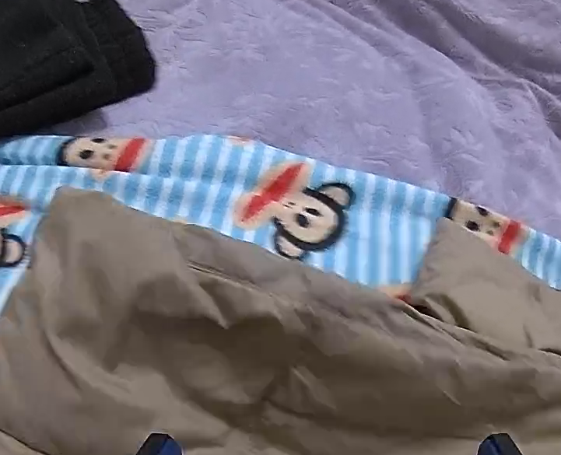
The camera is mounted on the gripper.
Which one is more distant from the lens: the point at 521,61 or the point at 93,409? Answer in a sentence.
Answer:
The more distant is the point at 521,61.
Does the point at 199,91 or the point at 464,43 sit farther from the camera? Answer in a sentence.
Answer:
The more distant is the point at 464,43.
Between the point at 257,115 and the point at 513,278, which is nearer the lens? Answer in a sentence.
Answer:
That would be the point at 513,278.
Report the point-to-point distance between the point at 356,49 and the point at 257,115. Tell me briefly.
Answer:
Looks like 8.7 inches.
What is the depth value of the point at 356,49? Tell me briefly.
Answer:
Somewhere near 22.0 inches.
